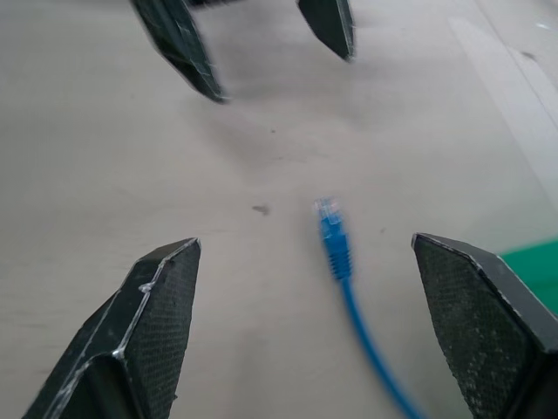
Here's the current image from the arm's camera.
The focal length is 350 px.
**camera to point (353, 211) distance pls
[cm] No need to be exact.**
About 18 cm from the camera.

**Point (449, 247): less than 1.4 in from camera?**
No

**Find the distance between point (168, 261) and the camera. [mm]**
Around 76 mm.

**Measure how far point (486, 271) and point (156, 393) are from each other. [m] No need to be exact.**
About 0.07 m.

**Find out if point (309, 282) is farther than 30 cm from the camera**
No

